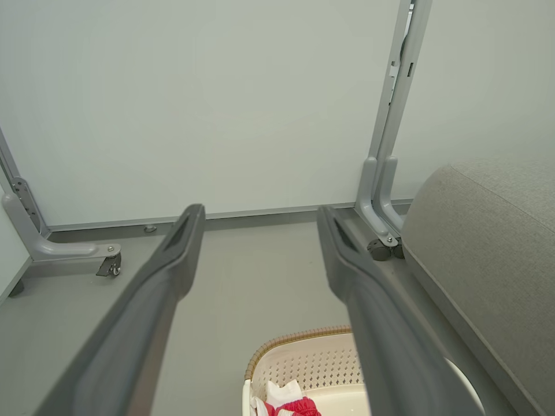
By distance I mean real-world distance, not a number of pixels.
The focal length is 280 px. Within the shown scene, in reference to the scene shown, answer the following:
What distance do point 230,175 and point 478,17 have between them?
0.752 m

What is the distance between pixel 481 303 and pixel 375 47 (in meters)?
0.602

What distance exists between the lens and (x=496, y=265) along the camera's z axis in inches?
19.23

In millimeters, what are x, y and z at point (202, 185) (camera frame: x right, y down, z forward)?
(-213, -64, 794)

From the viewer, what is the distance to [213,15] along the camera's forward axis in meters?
0.581

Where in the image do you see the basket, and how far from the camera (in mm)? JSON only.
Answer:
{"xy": [304, 353], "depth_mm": 484}

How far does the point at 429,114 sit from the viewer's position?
83.5 centimetres

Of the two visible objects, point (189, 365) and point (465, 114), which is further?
point (465, 114)

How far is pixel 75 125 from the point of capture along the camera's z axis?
2.057 ft

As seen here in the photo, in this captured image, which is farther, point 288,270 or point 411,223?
point 288,270

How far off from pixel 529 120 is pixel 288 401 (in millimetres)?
1086

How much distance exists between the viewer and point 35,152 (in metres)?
0.636

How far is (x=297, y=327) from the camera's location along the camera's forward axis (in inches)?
25.37

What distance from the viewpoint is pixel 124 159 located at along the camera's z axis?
69.8 centimetres

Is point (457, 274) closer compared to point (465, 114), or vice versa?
point (457, 274)

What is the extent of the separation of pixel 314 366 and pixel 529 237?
39.8cm

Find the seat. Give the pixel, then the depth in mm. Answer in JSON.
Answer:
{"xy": [529, 242], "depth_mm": 451}

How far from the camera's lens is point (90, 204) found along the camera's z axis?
2.441 feet

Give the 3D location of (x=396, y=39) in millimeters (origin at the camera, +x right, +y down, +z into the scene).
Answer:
(294, -417, 706)
